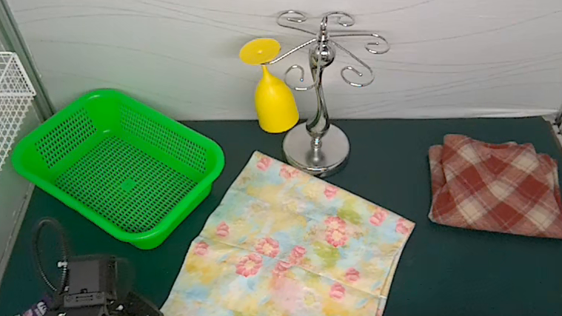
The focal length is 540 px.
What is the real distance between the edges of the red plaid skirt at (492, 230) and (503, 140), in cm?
21.3
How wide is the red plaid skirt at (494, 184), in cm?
26.7
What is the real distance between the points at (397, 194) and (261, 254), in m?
0.307
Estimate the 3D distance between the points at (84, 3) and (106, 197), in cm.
37.9
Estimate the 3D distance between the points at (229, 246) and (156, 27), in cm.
45.7
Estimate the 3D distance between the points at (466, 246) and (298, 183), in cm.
35.4
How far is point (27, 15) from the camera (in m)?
1.050
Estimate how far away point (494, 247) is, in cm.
104.3
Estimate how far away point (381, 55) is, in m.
0.969
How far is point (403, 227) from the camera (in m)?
1.042
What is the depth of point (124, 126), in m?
1.188
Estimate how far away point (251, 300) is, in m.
0.944
